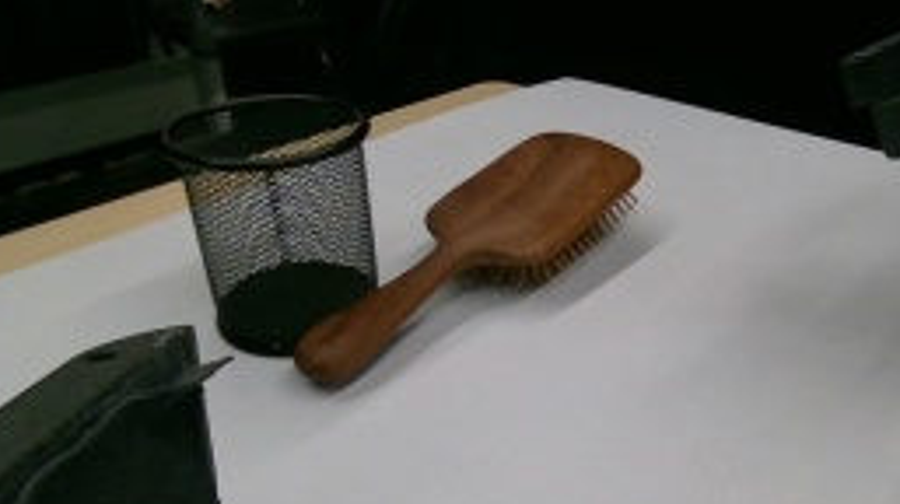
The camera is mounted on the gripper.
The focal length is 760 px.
- Turn the photo upside down with a half-turn. Is the wooden paddle hairbrush at (534,208) then to the right or left of the cup at (313,239)?
= left
- If a text caption were centered exactly between the brush handle at (344,344) and the wooden paddle hairbrush at (534,208), on which side of the caption would the wooden paddle hairbrush at (534,208) be: left or right?
= right
